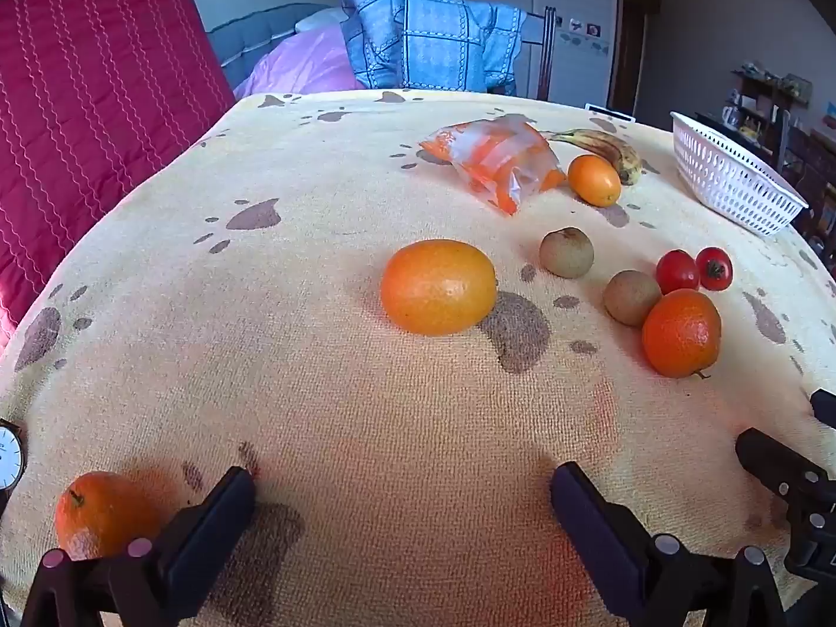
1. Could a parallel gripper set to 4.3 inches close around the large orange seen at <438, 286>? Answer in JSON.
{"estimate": true}
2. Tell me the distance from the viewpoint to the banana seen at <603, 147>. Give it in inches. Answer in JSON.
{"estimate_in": 11.2}
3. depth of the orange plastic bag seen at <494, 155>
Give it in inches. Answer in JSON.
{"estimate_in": 7.7}
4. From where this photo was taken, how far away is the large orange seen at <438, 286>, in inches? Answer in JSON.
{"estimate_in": 4.9}
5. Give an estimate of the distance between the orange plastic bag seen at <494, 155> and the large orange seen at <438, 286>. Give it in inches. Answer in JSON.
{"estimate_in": 5.3}
